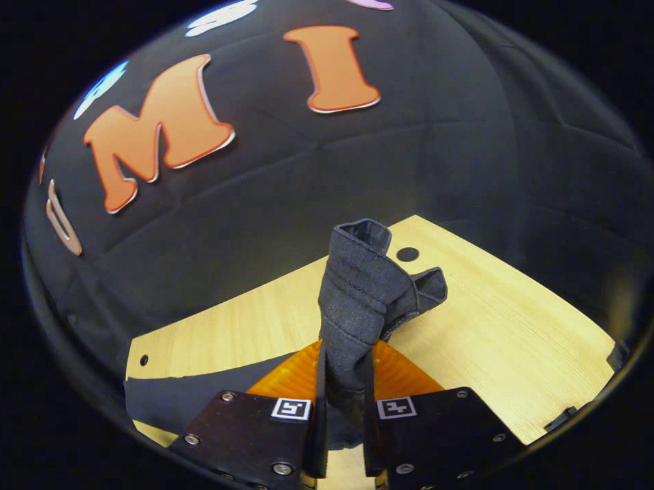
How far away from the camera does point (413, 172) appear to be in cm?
48.4

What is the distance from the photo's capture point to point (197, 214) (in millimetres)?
381

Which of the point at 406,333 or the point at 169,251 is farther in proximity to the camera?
the point at 169,251

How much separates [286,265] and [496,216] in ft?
2.540

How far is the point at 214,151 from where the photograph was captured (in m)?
0.323

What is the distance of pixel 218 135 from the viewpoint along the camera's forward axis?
30.8 centimetres

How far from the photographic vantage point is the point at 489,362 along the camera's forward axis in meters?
0.185

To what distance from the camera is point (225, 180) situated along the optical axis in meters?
0.365

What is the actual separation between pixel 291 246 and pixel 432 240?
32.4cm

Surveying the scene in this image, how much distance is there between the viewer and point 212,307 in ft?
1.581

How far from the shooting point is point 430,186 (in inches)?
20.52

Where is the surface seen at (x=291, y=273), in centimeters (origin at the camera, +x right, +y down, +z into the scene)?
(-8.3, 7.5, 50.6)

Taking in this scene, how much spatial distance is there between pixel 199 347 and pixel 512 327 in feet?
1.882

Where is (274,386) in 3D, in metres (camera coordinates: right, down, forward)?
(-0.026, 0.074, 0.079)

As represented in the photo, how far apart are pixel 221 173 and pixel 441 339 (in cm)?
47.7

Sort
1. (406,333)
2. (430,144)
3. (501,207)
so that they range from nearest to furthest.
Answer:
(406,333), (430,144), (501,207)

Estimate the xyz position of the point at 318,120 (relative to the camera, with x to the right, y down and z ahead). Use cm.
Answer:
(-2.0, -26.5, 35.2)

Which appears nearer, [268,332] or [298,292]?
[268,332]

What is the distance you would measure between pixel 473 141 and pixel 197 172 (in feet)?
2.338

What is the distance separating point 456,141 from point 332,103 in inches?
14.62

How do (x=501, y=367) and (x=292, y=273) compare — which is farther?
(x=292, y=273)

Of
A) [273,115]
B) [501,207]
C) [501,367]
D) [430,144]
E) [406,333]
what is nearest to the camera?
[501,367]

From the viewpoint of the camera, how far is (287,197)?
426mm
